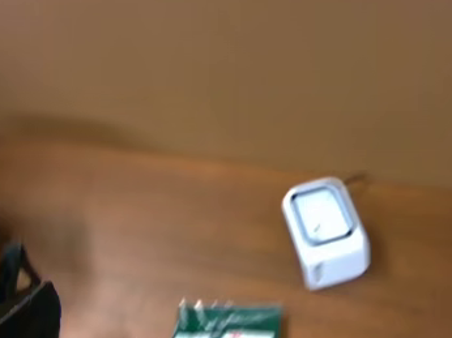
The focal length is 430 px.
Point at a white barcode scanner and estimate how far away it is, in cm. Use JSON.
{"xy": [329, 239], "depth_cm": 55.8}
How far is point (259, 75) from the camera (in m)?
0.66
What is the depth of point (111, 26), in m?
0.68
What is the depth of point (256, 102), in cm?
69.5
